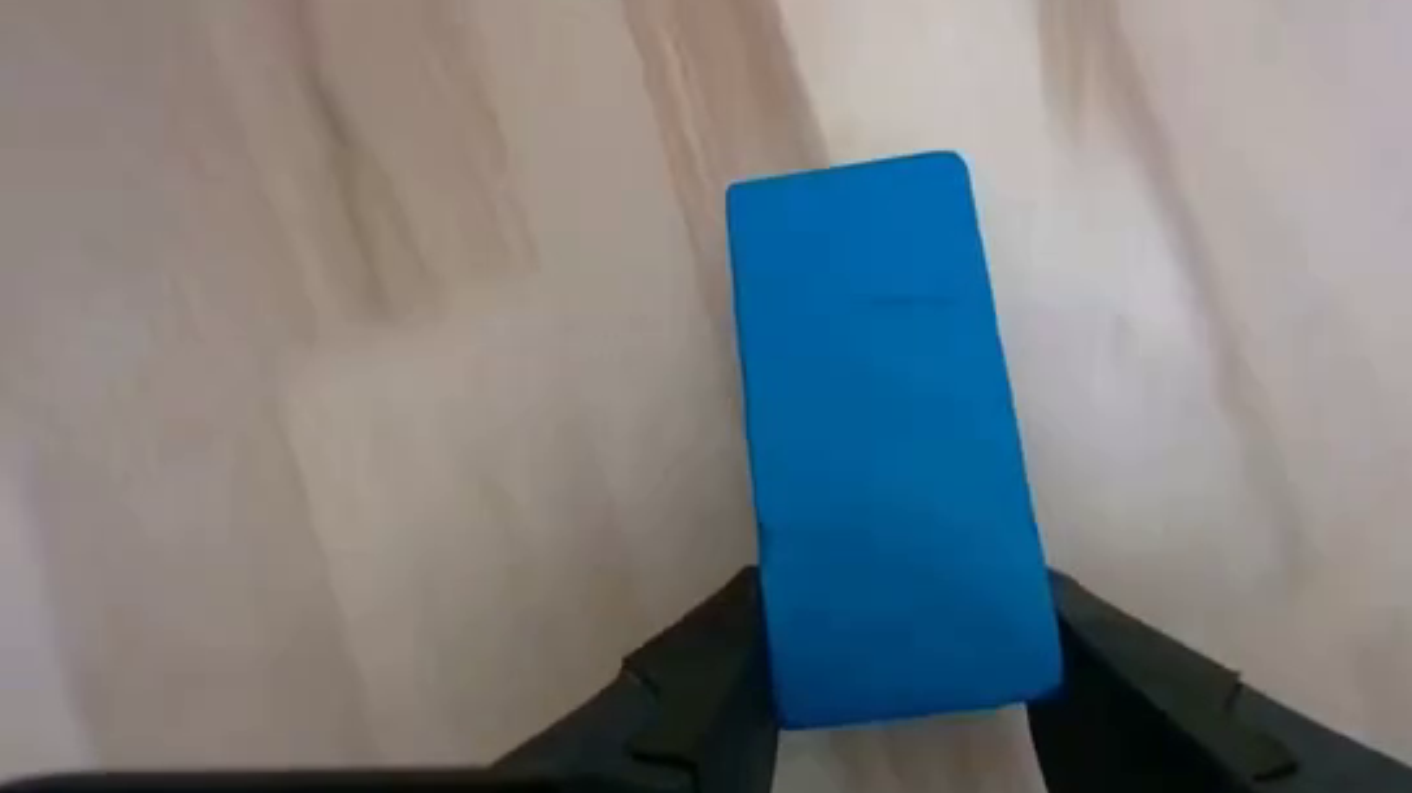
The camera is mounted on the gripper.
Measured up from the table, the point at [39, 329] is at 0 inches.
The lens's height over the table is 5 inches.
